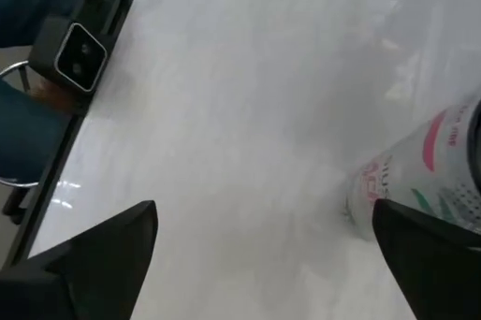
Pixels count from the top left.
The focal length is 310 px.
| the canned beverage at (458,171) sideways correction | 0.053 metres right. |
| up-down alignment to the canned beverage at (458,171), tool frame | 0.024 metres up. |
